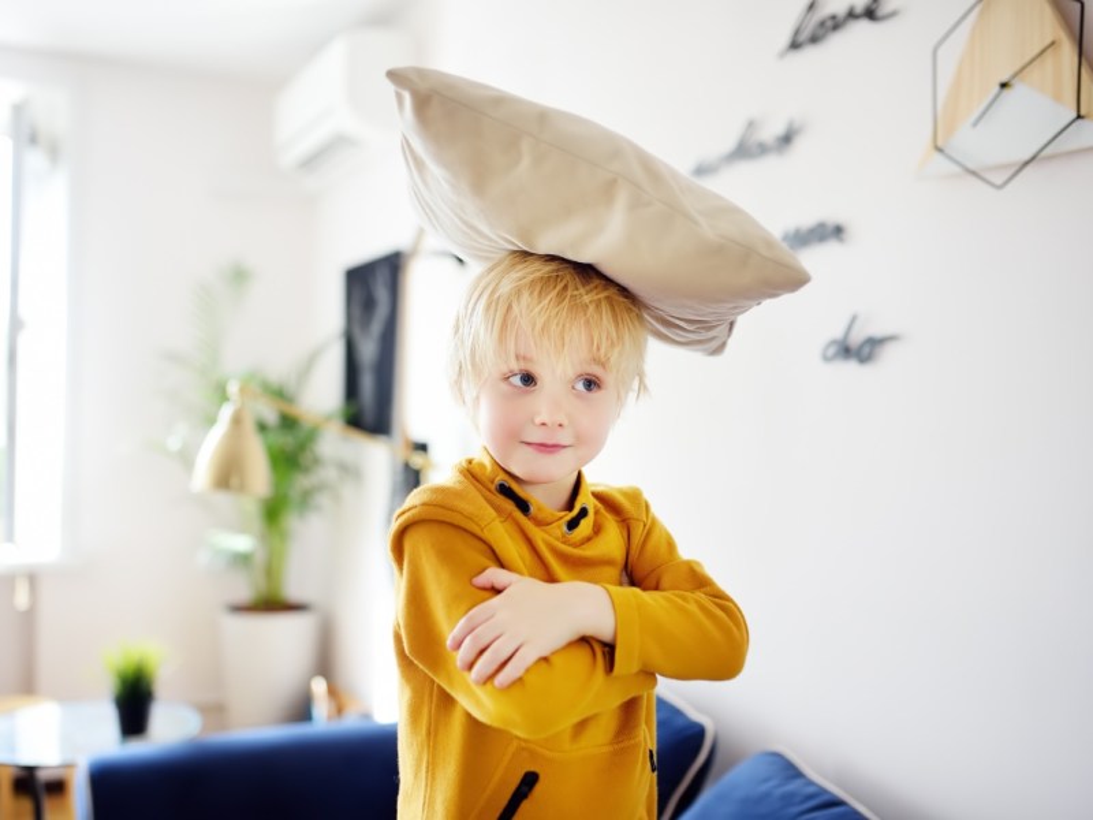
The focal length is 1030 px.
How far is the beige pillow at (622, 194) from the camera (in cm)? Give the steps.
Opposite edges: (396, 106), (808, 279)
Physical span ≈ 39.0 cm
Span in the image = √((808 − 396)² + (279 − 106)²) = 447 px
Distance = focal length × physical span ÷ span in the image = 1030 × 39.0 ÷ 447 = 89.9 cm
